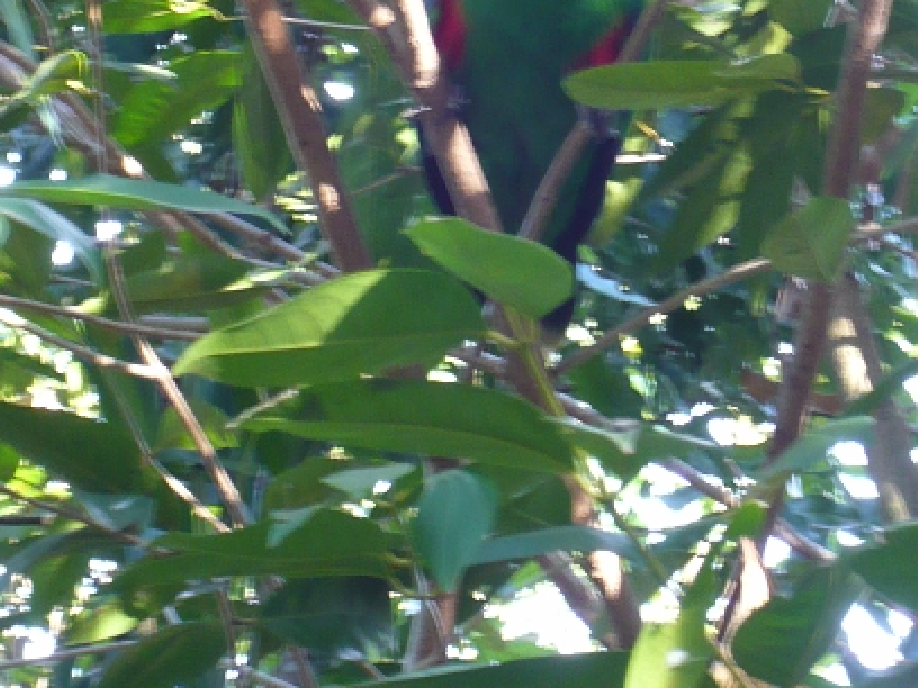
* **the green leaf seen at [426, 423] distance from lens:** 112.5 cm
